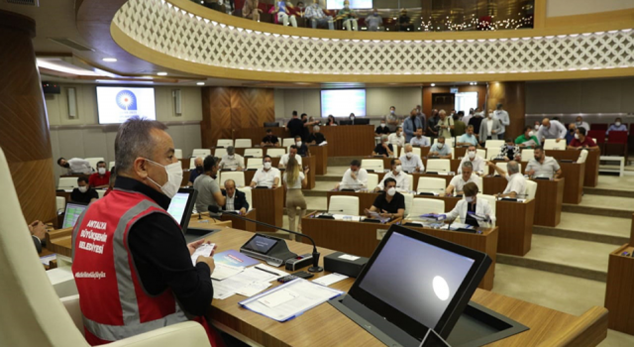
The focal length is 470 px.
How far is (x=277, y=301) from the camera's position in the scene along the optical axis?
1943 millimetres

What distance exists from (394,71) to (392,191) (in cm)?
745

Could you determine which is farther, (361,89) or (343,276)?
(361,89)

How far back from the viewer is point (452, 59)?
523 inches

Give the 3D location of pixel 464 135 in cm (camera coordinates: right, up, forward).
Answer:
(360, 94, 1145)

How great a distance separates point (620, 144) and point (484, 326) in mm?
13803

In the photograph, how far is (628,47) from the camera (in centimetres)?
1197

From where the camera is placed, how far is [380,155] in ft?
36.0

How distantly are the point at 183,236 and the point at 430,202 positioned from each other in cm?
546

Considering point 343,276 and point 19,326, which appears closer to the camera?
point 19,326

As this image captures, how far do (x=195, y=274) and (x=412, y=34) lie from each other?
12593 millimetres

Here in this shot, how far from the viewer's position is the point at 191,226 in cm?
322

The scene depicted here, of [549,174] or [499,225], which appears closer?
[499,225]

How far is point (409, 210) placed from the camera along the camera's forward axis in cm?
717

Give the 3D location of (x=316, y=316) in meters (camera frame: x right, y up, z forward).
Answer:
(0.00, -0.55, 1.82)

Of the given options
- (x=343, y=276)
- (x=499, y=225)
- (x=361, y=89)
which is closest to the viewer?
(x=343, y=276)

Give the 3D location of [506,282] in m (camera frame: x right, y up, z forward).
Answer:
(2.46, -1.41, 6.10)

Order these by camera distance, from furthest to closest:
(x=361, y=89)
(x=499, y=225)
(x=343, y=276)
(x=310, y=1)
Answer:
(x=361, y=89) → (x=310, y=1) → (x=499, y=225) → (x=343, y=276)

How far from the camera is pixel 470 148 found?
8.84m

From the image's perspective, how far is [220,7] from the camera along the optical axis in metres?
10.8

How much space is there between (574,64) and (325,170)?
729 cm

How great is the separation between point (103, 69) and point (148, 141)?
8.50 metres

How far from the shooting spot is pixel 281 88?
18.3 m
